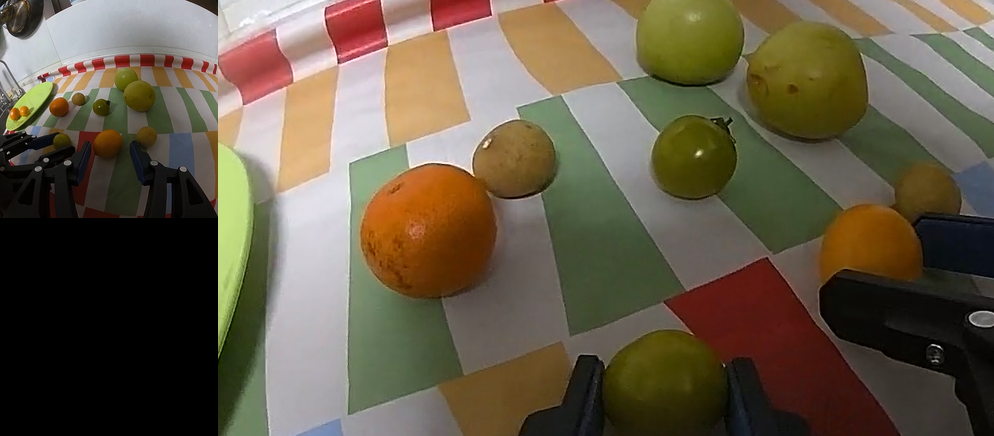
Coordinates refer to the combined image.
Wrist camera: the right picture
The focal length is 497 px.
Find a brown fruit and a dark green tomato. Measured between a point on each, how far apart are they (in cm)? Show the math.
Brown fruit: pixel (515, 160), depth ~ 15.9 cm
Dark green tomato: pixel (694, 156), depth ~ 16.1 cm
Difference in the image plane ~ 5.9 cm
Depth difference = 16.1 - 15.9 = 0.2 cm
Total distance = sqrt(difference in the image plane**2 + depth difference**2) = sqrt(5.9**2 + 0.2**2) = 5.9 cm
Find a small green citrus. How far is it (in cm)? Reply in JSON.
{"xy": [665, 390], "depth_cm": 10.6}
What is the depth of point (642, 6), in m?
0.281
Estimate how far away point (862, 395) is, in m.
0.129
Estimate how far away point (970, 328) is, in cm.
8.5
